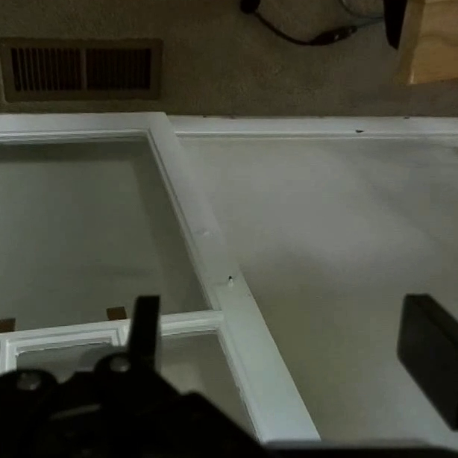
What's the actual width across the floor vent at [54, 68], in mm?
about 120 millimeters
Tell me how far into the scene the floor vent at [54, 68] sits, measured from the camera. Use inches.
about 44.5 inches
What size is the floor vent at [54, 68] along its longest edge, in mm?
about 326 millimeters
